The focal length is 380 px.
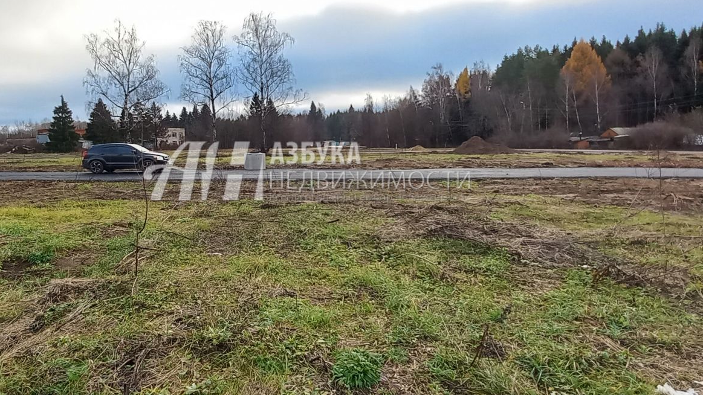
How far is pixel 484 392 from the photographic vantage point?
8.32 feet

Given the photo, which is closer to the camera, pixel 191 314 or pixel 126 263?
pixel 191 314

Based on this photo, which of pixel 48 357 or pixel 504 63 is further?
pixel 504 63

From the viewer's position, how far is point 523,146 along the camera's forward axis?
46.3 metres

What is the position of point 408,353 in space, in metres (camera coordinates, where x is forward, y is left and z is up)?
(2.93, -0.38, -1.12)

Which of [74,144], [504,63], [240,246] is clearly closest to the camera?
[240,246]

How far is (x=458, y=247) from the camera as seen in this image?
5609 mm

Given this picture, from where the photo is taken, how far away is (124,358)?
2.62m

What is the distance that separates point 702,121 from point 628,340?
49426 mm

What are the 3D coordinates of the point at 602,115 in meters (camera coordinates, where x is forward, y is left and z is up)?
(48.92, -29.32, 10.11)

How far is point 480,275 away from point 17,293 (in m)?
4.96

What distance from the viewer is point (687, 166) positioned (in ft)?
62.1

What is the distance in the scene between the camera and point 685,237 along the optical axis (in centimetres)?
633

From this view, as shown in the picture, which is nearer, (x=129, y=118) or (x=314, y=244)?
(x=314, y=244)

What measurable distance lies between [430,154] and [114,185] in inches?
975

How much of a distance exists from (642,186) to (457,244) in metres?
9.15

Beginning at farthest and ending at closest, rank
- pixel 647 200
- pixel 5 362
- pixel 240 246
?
pixel 647 200, pixel 240 246, pixel 5 362

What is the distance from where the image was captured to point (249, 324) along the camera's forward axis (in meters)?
3.18

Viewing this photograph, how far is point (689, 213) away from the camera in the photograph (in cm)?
838

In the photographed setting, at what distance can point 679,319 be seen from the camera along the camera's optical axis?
12.1 ft

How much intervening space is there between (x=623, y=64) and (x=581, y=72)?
24.2 ft

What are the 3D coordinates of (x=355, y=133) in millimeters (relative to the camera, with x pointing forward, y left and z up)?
(67452, 74, 11625)

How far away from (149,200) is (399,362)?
8.70 meters
